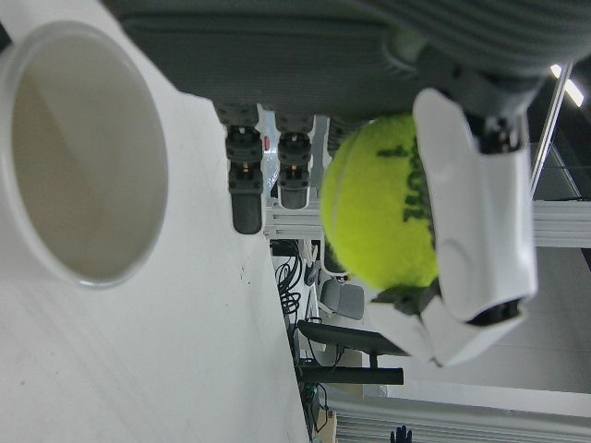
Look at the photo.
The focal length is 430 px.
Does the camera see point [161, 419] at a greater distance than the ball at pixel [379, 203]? Yes
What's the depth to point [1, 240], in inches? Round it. 5 in
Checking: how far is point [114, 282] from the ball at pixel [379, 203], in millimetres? 120 mm
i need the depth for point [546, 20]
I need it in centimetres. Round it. 6 cm
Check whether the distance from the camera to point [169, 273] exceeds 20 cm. Yes
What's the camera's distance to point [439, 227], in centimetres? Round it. 8 cm
